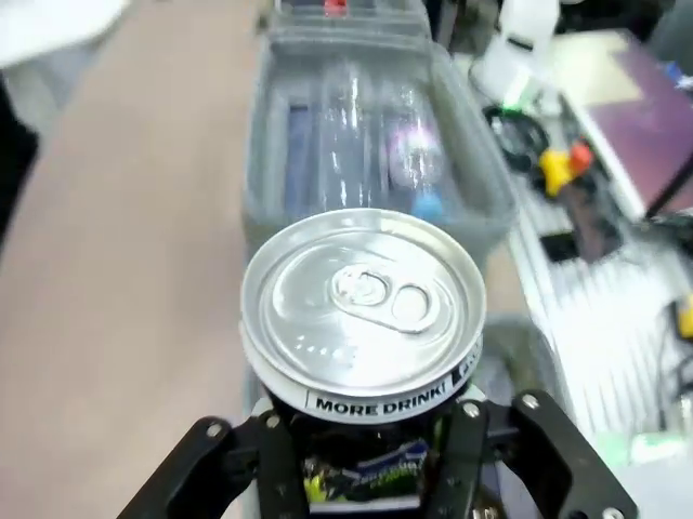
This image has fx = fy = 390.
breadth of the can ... 6 centimetres
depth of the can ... 10 centimetres
